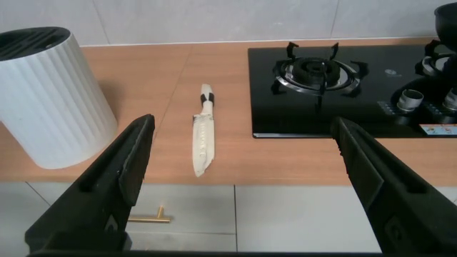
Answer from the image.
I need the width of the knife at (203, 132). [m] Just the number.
0.039
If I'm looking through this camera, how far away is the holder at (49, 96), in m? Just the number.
0.341
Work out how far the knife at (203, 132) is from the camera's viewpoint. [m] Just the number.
0.421
